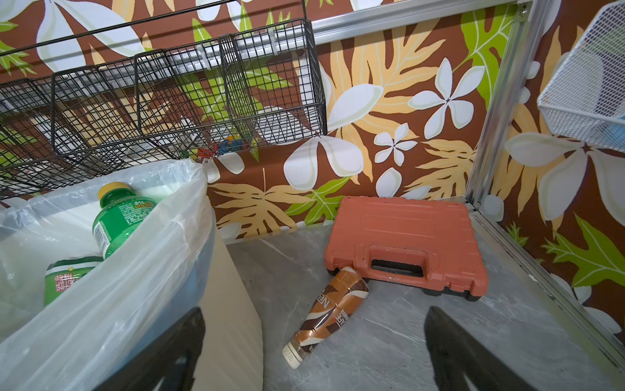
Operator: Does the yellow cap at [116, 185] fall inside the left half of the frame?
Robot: yes
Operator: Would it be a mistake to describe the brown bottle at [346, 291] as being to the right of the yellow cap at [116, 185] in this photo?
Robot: no
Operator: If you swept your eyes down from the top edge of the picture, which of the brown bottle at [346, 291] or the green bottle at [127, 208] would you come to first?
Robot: the green bottle
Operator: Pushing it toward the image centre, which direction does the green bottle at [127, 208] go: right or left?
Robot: right
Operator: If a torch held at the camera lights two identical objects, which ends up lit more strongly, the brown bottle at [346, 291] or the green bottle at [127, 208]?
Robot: the green bottle
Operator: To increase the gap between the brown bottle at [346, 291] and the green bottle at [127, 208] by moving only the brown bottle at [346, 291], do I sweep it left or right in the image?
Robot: right
